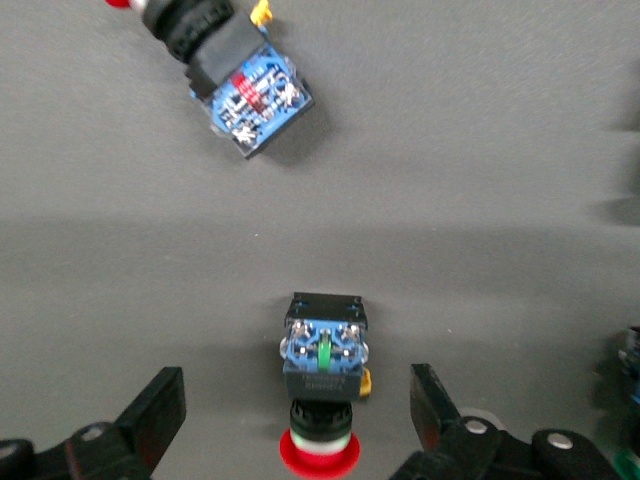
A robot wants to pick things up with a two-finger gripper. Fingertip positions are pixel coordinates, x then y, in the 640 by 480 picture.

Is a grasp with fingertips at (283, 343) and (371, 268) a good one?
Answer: No

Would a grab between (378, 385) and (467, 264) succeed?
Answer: No

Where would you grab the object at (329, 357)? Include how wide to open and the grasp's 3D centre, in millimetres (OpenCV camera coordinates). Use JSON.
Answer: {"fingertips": [[263, 334], [388, 339]], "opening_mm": 59, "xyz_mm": [1, 43, 182]}

